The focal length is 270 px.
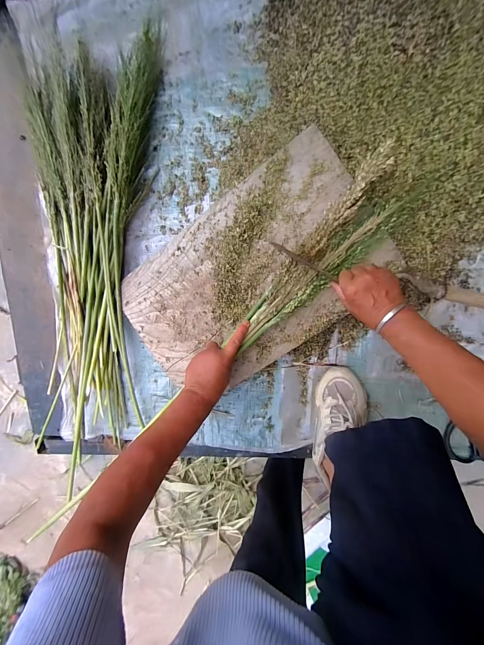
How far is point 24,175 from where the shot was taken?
60.5 centimetres

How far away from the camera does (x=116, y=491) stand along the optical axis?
0.321 meters

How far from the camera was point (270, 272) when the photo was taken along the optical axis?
0.505 meters

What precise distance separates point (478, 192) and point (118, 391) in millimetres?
791

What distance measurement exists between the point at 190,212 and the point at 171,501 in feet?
4.228

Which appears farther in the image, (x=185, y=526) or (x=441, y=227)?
(x=185, y=526)

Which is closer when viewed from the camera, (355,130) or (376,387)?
(355,130)

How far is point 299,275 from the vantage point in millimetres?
480

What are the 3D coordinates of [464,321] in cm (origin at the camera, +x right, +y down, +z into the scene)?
(41.3, -0.1, 50.8)

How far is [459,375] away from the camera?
12.24 inches

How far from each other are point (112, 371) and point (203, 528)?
3.292ft

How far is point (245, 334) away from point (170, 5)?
24.89 inches

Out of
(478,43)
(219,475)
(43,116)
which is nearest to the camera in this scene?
(478,43)

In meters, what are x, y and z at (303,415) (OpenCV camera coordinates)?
(0.128, 0.196, 0.576)

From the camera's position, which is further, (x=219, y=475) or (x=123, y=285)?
(x=219, y=475)

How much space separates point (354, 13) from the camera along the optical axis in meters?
0.454

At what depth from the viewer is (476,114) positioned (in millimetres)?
446

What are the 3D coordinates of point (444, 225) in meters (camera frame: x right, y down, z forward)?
(0.361, -0.173, 0.486)

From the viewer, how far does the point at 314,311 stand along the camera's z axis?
50.2cm

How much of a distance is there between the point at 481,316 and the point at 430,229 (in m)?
0.185

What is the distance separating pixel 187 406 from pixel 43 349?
42.9 cm

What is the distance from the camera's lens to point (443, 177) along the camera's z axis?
0.461 metres

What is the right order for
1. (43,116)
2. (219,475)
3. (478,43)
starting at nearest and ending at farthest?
(478,43) → (43,116) → (219,475)
